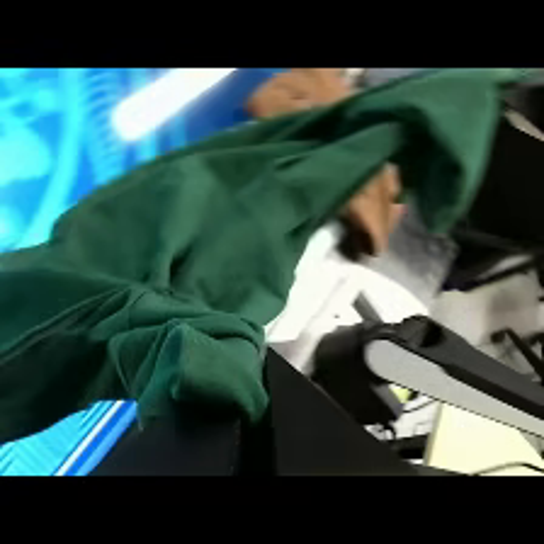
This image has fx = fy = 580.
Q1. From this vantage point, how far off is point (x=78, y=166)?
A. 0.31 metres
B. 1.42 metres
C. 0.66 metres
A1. C

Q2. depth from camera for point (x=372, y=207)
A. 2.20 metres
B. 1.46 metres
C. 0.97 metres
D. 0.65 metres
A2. C

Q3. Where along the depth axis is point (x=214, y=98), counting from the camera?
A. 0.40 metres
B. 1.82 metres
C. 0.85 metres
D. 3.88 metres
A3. C

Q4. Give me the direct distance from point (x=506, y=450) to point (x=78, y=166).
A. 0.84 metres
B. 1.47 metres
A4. A

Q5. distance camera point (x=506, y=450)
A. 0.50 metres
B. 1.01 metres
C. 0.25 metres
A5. B

